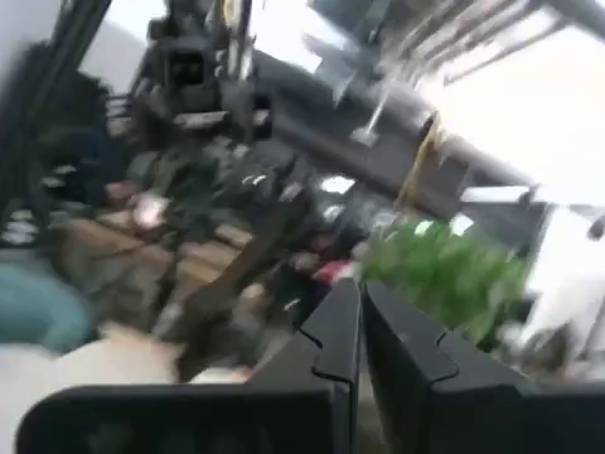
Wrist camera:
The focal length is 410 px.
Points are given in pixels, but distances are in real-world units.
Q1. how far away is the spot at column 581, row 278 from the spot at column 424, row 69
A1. ~2.29 metres

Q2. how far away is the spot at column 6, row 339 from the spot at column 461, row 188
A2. ~3.89 metres

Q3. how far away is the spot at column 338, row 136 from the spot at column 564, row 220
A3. ~2.17 metres

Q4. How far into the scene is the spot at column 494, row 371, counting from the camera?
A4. ~0.06 metres

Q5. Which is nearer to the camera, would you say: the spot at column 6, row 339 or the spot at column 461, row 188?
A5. The spot at column 6, row 339

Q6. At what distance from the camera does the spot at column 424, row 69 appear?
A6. ~3.62 metres

